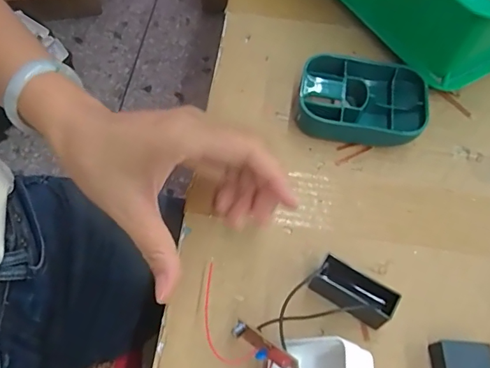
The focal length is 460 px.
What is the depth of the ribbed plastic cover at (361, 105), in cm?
35.2
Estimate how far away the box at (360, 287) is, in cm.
28.0
